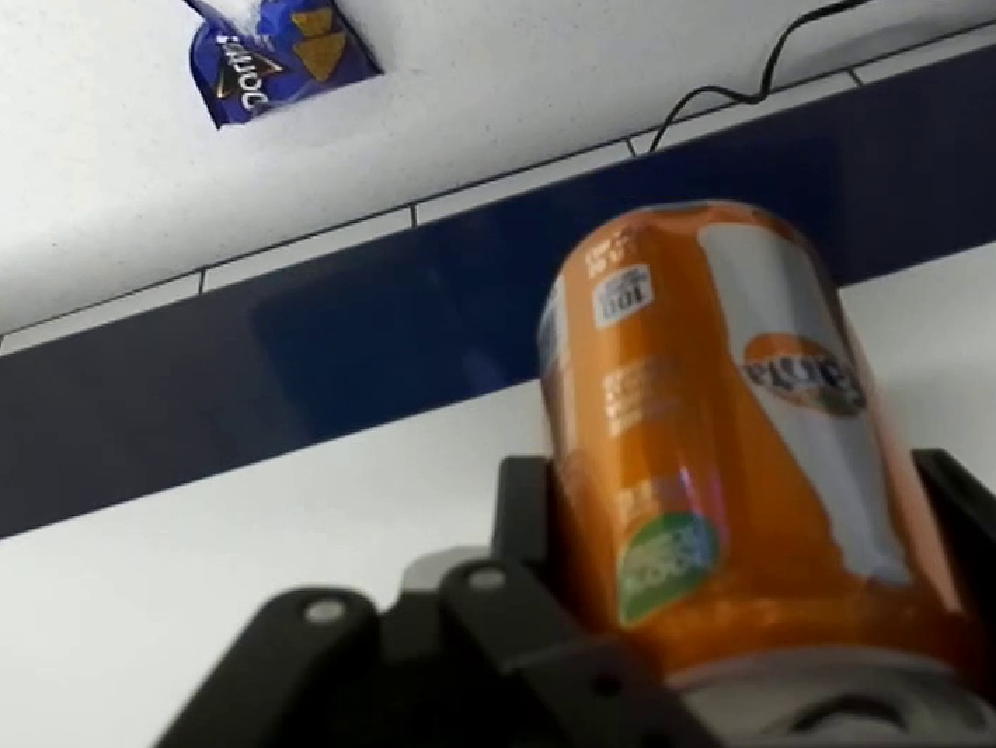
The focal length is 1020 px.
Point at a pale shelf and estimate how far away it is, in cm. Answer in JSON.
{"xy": [52, 620], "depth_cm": 24.4}
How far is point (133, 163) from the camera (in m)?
0.862
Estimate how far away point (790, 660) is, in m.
0.117
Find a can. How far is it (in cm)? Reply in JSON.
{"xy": [711, 396], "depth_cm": 14.1}
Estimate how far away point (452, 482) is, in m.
0.233
